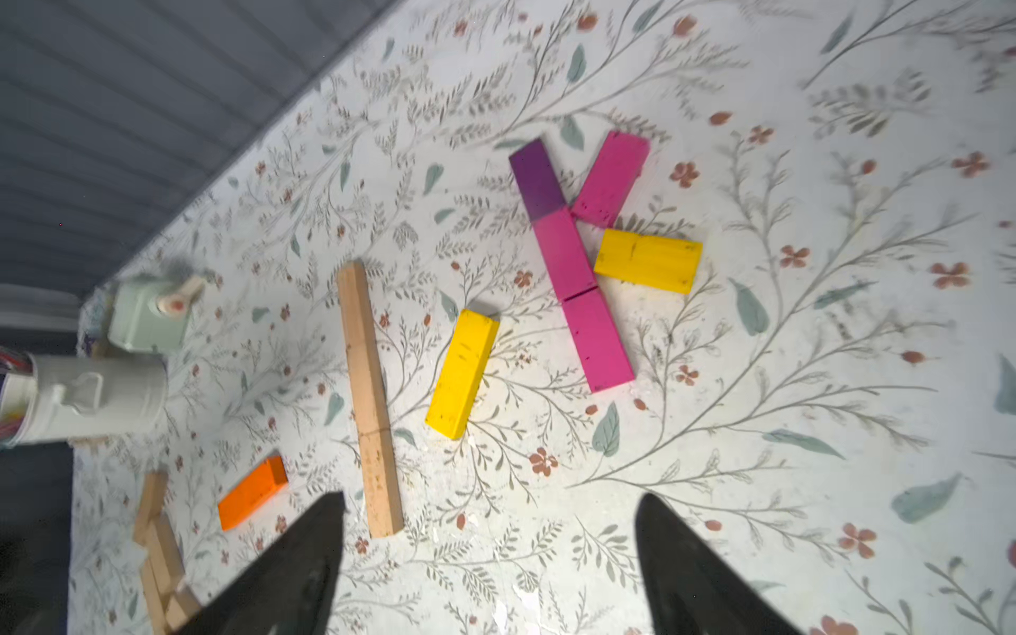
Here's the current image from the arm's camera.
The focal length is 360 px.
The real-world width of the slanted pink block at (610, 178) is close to 1.2 inches.
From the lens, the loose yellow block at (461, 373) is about 10.9 inches away.
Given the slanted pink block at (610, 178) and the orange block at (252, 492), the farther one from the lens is the orange block.
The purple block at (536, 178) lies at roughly 10.7 inches from the camera.
